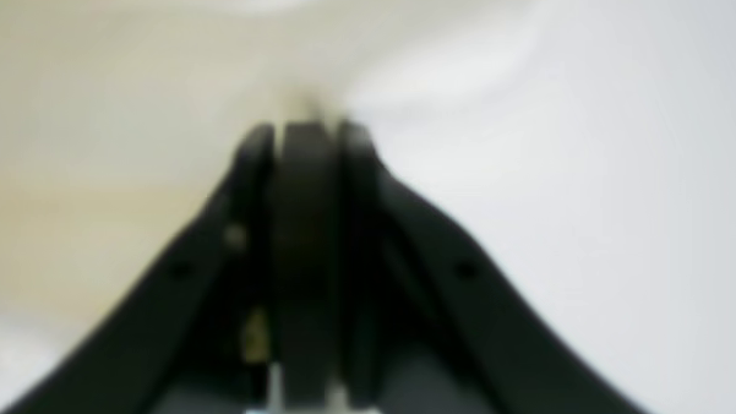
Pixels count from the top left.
The range from the camera to pixel <622, 213> is 19.3 cm.
From the viewpoint of this photo, pixel <703, 368> is 19.2 cm away.
Pixel <702, 101> is at a depth of 19.8 cm.
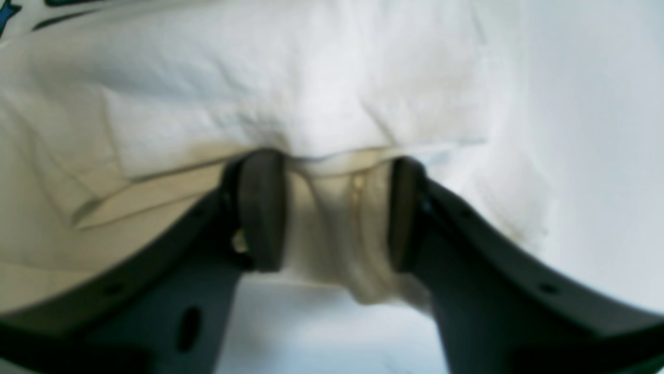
The range from the camera to pixel <589, 70> is 15.0 cm.
From the viewpoint of this photo, pixel <327, 346> is 13.3 cm away.
Pixel <653, 94> is at a depth of 15.1 cm.
